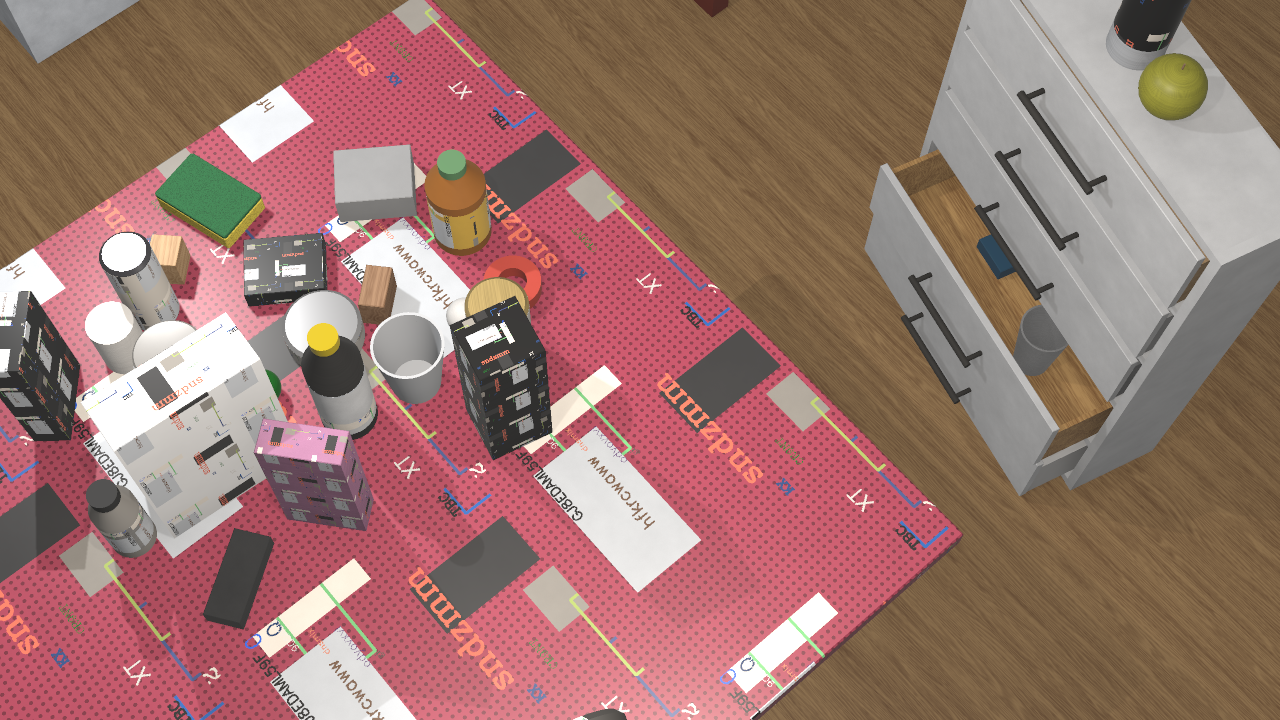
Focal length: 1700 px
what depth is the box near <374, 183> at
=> 1.88 m
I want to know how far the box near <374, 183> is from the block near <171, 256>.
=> 0.23 m
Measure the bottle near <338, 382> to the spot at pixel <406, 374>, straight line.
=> 0.16 m
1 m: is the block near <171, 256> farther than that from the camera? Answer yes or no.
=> yes
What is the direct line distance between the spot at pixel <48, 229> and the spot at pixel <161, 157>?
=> 0.23 m
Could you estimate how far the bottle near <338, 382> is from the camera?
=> 1.67 m
